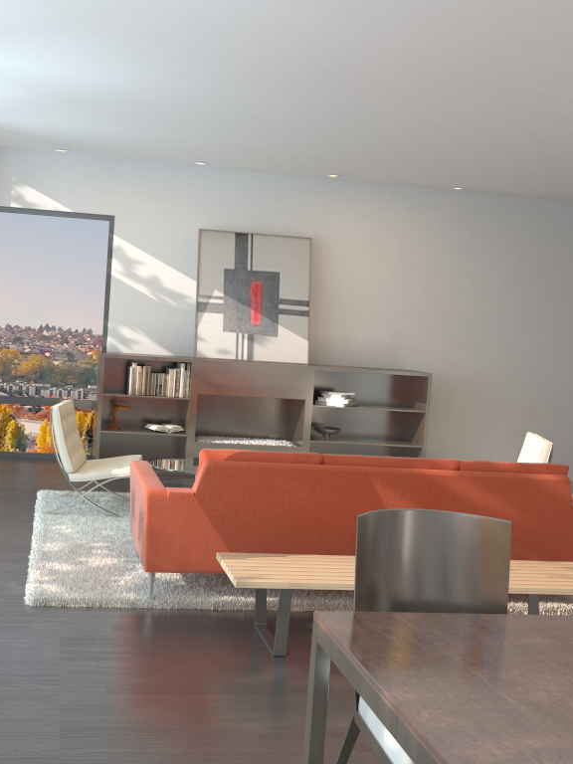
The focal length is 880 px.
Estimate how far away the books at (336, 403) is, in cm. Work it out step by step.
Edge pixels: (316, 402), (356, 403)
Physical size ≈ 41.9 cm
Apparent size = √((356 − 316)² + (403 − 402)²) = 40 px
Depth = focal length × physical size / apparent size = 880 × 41.9 / 40 = 921.8 cm
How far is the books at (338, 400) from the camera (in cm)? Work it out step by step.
Edge pixels: (317, 399), (356, 403)
Physical size ≈ 39.8 cm
Apparent size = √((356 − 317)² + (403 − 399)²) = 39 px
Depth = focal length × physical size / apparent size = 880 × 39.8 / 39 = 898.1 cm
